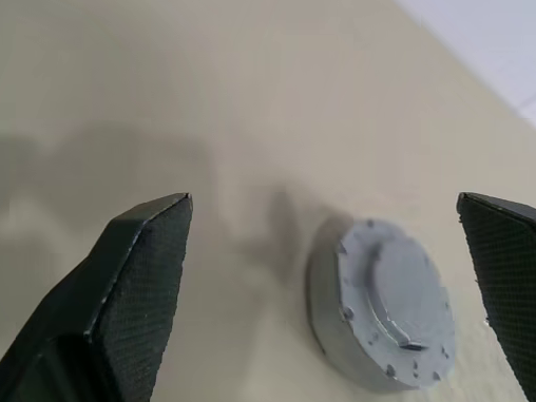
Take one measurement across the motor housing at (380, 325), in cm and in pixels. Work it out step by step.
Physical span: about 8.4 cm
Opposite edges: (371, 220), (387, 392)
Span in the image = sqrt((387 - 371)^2 + (392 - 220)^2) = 173 px
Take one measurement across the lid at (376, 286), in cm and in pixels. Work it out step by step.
Physical span: about 8.4 cm
Opposite edges: (369, 219), (389, 392)
Span in the image = sqrt((389 - 369)^2 + (392 - 219)^2) = 174 px
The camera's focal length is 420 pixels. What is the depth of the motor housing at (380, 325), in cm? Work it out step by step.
Depth = focal length * physical span / span in the image = 420 * 8.4 / 173 = 20.4 cm
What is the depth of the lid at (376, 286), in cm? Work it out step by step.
Depth = focal length * physical span / span in the image = 420 * 8.4 / 174 = 20.3 cm
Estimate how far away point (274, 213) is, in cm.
23.7
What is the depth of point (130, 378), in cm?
6.7
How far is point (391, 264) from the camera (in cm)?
20.8
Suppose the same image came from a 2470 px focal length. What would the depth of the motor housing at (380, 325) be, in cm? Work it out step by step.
Depth = focal length * physical span / span in the image = 2470 * 8.4 / 173 = 119.9 cm
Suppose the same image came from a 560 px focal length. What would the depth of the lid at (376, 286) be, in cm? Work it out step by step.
Depth = focal length * physical span / span in the image = 560 * 8.4 / 174 = 27.0 cm
